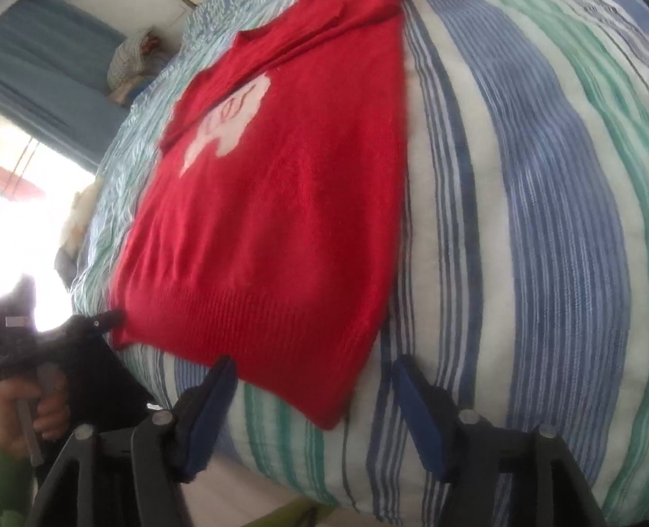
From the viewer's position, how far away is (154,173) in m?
0.329

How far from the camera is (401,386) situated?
94 millimetres

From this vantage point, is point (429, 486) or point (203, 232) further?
point (203, 232)

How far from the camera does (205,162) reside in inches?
8.49

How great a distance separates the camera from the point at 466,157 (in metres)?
0.106

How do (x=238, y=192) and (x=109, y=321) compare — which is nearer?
(x=238, y=192)

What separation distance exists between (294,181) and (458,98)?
0.097 m

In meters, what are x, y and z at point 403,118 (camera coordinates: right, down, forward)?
(0.040, -0.073, 0.128)

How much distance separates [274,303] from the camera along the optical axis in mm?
131

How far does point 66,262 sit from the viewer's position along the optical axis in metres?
0.633

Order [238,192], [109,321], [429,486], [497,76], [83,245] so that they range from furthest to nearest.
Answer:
[83,245] > [109,321] > [238,192] > [497,76] > [429,486]

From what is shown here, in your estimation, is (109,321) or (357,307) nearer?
(357,307)

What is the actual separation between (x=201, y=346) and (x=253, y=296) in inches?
1.94

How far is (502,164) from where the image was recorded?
0.097 m

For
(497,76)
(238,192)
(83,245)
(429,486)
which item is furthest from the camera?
(83,245)

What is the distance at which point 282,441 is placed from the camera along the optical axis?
12.0 centimetres

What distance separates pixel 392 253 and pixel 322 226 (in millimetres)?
35

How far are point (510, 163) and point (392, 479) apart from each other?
0.136 meters

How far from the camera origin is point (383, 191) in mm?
121

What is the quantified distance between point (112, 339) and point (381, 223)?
28.0 centimetres

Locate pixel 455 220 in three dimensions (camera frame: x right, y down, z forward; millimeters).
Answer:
(51, -17, 103)

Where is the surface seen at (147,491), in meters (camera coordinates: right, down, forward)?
(-0.036, 0.046, 0.037)
